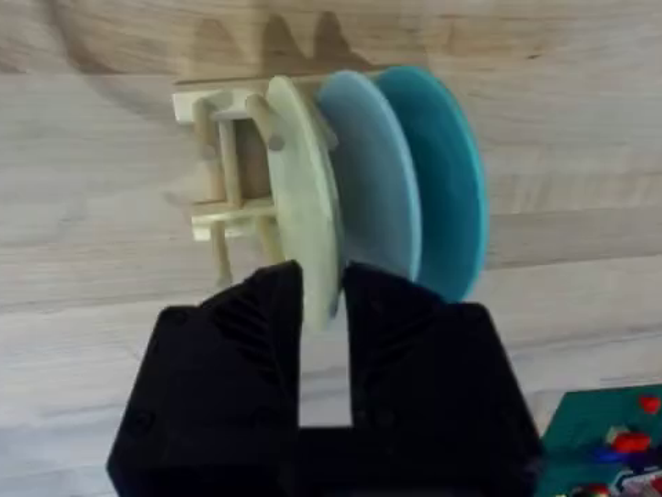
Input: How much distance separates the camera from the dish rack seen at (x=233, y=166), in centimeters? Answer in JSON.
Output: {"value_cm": 27}
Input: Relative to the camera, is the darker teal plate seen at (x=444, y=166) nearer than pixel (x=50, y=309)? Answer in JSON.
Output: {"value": true}
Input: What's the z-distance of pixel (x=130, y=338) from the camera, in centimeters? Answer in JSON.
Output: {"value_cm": 32}
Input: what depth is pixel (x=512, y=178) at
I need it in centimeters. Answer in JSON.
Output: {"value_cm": 33}
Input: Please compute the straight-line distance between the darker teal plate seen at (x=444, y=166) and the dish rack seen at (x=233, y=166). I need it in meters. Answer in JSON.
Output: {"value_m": 0.12}
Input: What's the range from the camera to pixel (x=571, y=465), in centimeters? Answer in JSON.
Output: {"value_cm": 53}
